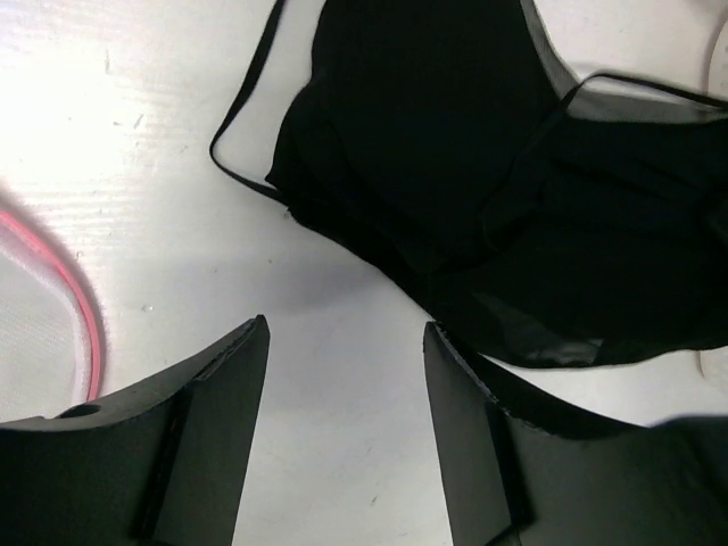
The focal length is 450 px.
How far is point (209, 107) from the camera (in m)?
0.189
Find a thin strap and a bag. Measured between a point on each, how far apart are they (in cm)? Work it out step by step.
Thin strap: at (271, 27), depth: about 19.1 cm
Bag: at (547, 211), depth: about 26.3 cm
Difference across the image: about 16.4 cm
Depth difference = 26.3 - 19.1 = 7.2 cm
Straight-line distance = sqrt(difference across the image^2 + depth difference^2) = sqrt(16.4^2 + 7.2^2) = 17.9 cm
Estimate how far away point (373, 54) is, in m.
0.210
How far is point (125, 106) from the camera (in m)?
0.177
